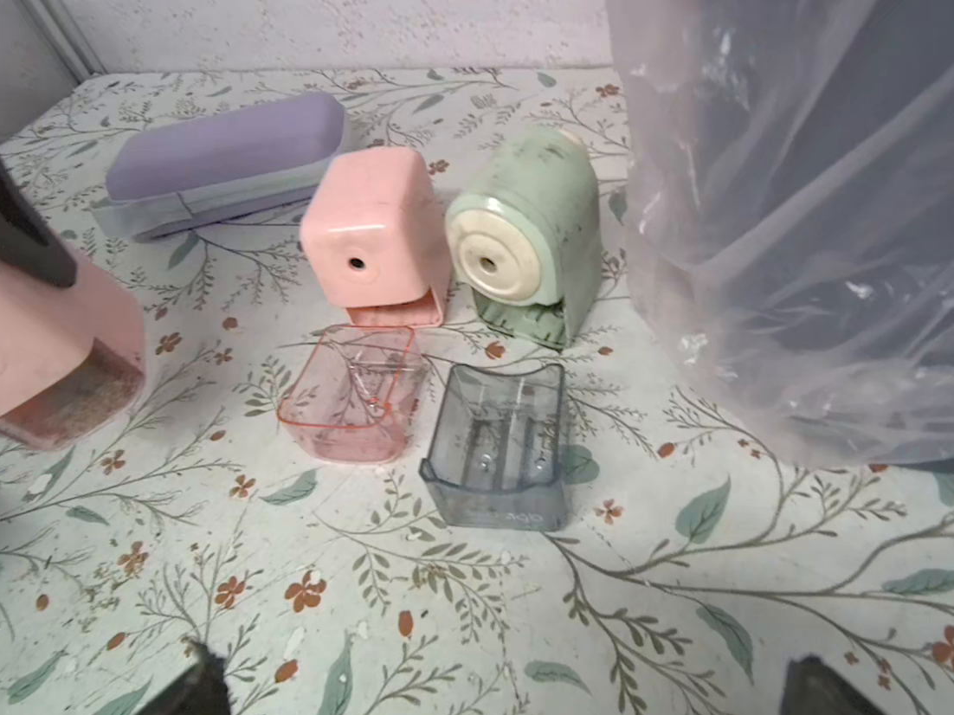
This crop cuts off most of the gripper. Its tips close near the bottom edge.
From the wrist camera, does the pink tray at <356, 402> show up left or right of the gripper? Answer: left
wrist view, fingers at the purple case at <228, 157>, up or down? Answer: up
How far are the fingers' ends from the grey tray at <501, 445> in cm? Digits only. Answer: 18.4
With respect to the gripper, is the purple case at <228, 157> located on the left or on the right? Answer: left
Teleop check — nudging the hand 9.4 centimeters forward, would it still be short of the pink tray at <356, 402>? Answer: yes
